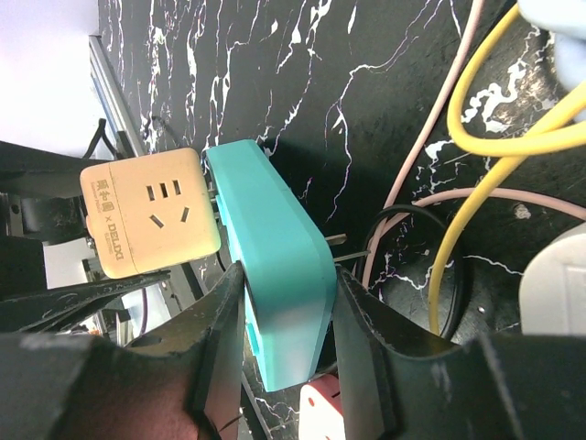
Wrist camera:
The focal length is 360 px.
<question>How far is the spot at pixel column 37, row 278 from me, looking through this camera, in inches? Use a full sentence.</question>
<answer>The depth of the spot at pixel column 37, row 278 is 8.3 in.</answer>
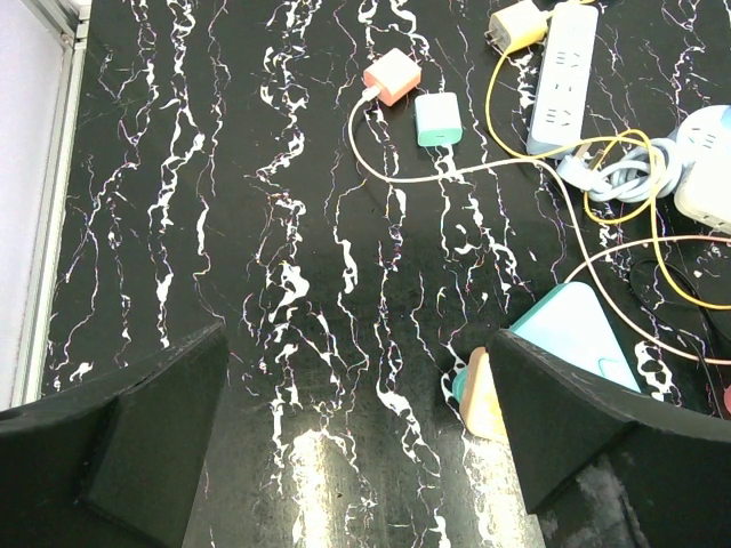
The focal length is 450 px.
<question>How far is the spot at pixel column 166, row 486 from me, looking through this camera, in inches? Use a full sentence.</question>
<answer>The depth of the spot at pixel column 166, row 486 is 3.9 in.</answer>
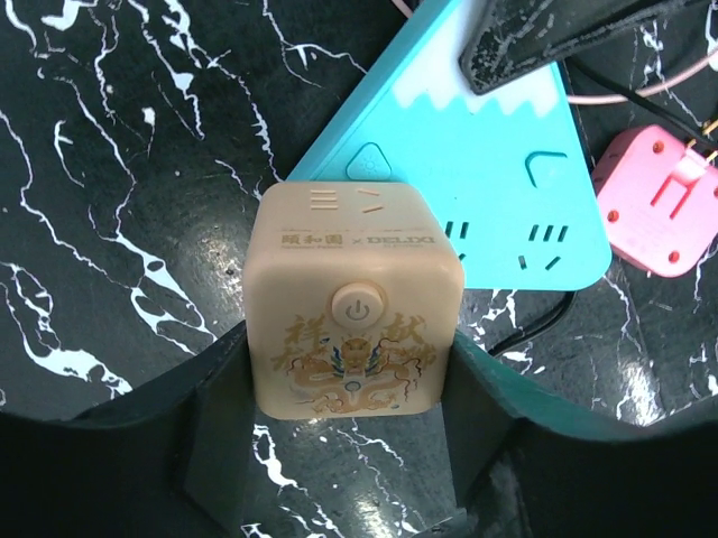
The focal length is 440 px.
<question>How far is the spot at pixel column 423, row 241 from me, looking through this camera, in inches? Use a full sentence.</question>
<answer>The depth of the spot at pixel column 423, row 241 is 4.4 in.</answer>
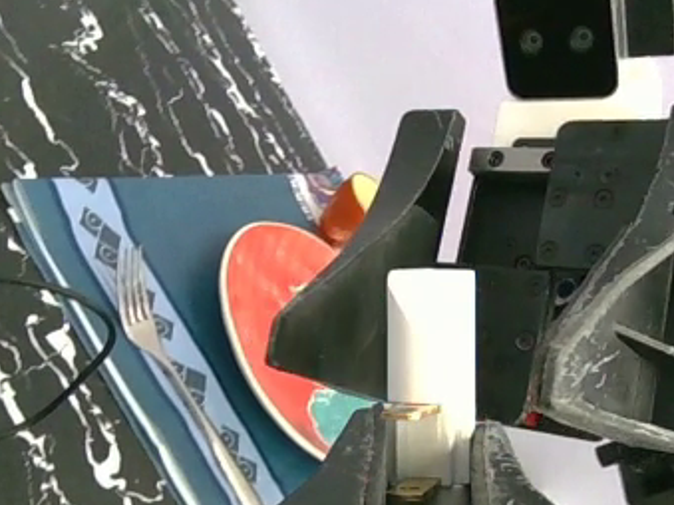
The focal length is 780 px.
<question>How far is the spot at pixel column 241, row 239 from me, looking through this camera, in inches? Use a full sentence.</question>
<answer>The depth of the spot at pixel column 241, row 239 is 23.1 in.</answer>
